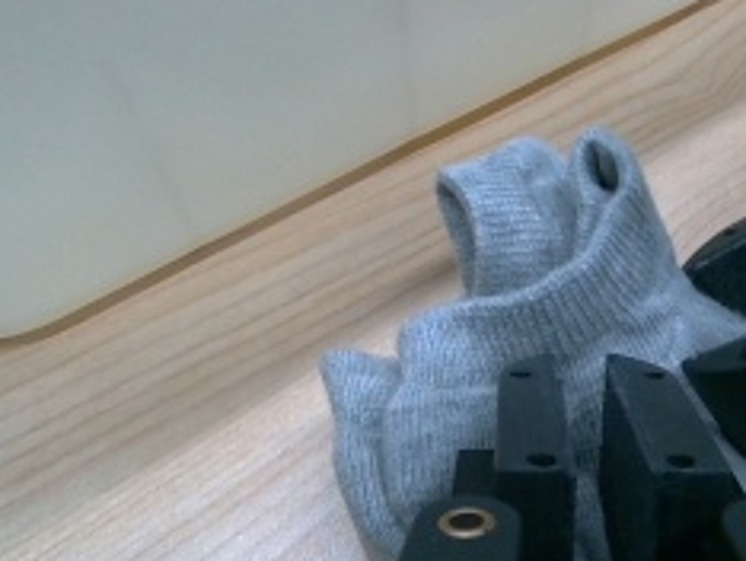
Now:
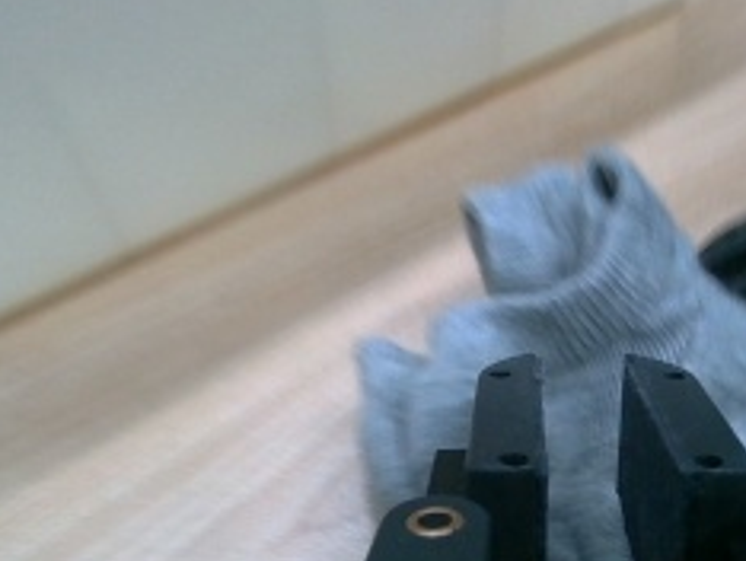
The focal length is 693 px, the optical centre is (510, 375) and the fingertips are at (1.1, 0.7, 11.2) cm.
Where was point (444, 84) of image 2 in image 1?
[529, 57]
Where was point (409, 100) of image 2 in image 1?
[492, 75]
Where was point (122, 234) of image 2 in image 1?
[195, 225]
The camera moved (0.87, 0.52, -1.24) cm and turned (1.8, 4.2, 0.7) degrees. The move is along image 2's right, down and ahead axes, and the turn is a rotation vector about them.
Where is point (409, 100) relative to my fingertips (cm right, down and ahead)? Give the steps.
In image 1: (492, 75)
Lens distortion: small
With the camera's turn undone = (492, 75) rotated by (-1.8, -4.2, -0.7) degrees = (438, 100)
Parallax in x = 438 - 409 = 29 px
Pixels from centre = 438 - 510 = -72 px
Depth = (focal length * move right - pixels from centre * move ahead) / parallax = (693 * 0.87 - (-72) * (-1.24)) / 29 = (602.91 - 89.28) / 29 = 513.63 / 29 = 17.7 cm
Right of the camera = (x - centre x) * depth / focal length = (409 - 510) * 17.7 / 693 = -2.6 cm
Down from the camera = (y - centre y) * depth / focal length = (100 - 375) * 17.7 / 693 = -7.0 cm
Offset = (right, down, depth) - fingertips = (-2.6, -7.0, 17.7) - (1.1, 0.7, 11.2) = (-3.7, -7.7, 6.5) cm
Between the fingers? no
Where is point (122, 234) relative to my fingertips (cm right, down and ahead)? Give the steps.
In image 1: (195, 225)
Lens distortion: small
With the camera's turn undone = (195, 225) rotated by (-1.8, -4.2, -0.7) degrees = (132, 247)
Parallax in y = 247 - 234 = 13 px
Pixels from centre = 247 - 375 = -128 px
Depth = (focal length * move down - pixels from centre * move ahead) / parallax = (693 * 0.52 - (-128) * (-1.24)) / 13 = (360.36 - 158.72) / 13 = 201.64 / 13 = 15.5 cm
Right of the camera = (x - centre x) * depth / focal length = (122 - 510) * 15.5 / 693 = -8.7 cm
Down from the camera = (y - centre y) * depth / focal length = (234 - 375) * 15.5 / 693 = -3.2 cm
Offset = (right, down, depth) - fingertips = (-8.7, -3.2, 15.5) - (1.1, 0.7, 11.2) = (-9.8, -3.9, 4.3) cm
Between the fingers? no
